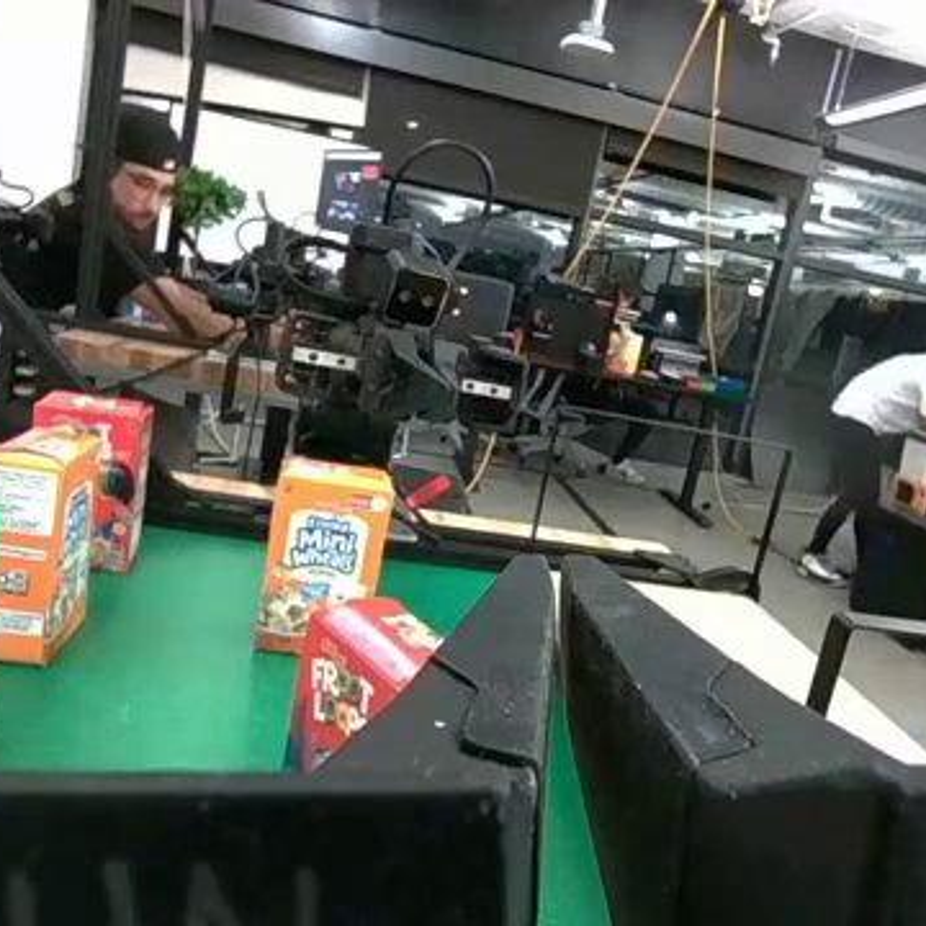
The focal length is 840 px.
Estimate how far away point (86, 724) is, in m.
0.425
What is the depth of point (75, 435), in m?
0.500
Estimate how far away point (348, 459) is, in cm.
74.3
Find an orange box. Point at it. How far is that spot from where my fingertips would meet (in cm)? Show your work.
Where the fingertips would meet: pixel (574, 601), depth ~ 10.9 cm
Orange box: pixel (37, 466), depth ~ 44.1 cm
Forward = object depth - fingertip depth = 44.1 - 10.9 = 33.2 cm
Right of the fingertips ~ -25.0 cm
Down from the fingertips ~ -1.4 cm
Straight-line distance = sqrt(forward**2 + right**2 + down**2) = sqrt(33.2**2 + (-25.0)**2 + (-1.4)**2) = 41.6 cm
